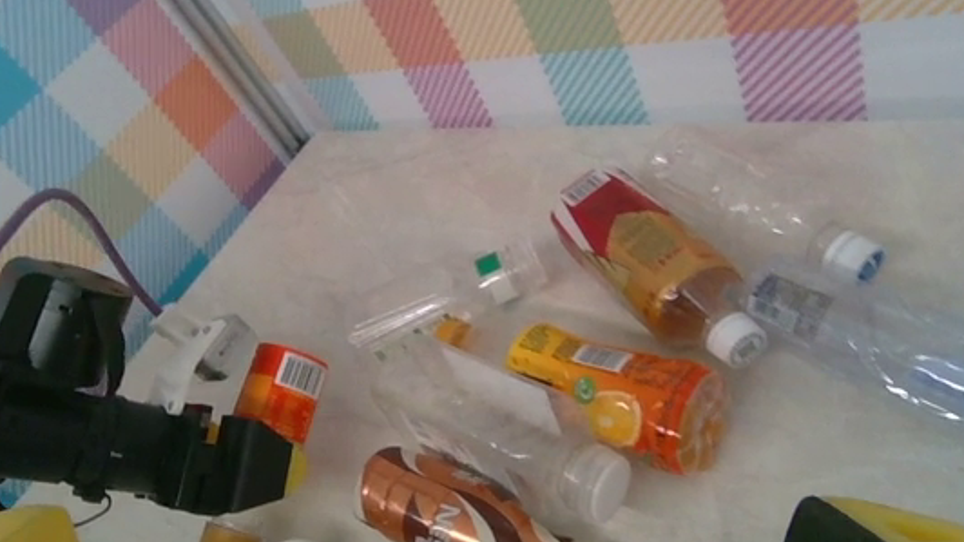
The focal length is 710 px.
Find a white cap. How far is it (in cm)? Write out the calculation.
Position in the image: (738, 339)
Opposite edges: (717, 358), (754, 321)
Apparent span = sqrt((754 - 717)^2 + (358 - 321)^2) = 52 px
Physical span ≈ 3.0 cm
Depth = focal length * physical span / apparent span = 710 * 3.0 / 52 = 41.0 cm
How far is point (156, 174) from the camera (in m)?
0.86
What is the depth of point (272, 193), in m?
0.90
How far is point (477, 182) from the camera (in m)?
0.71
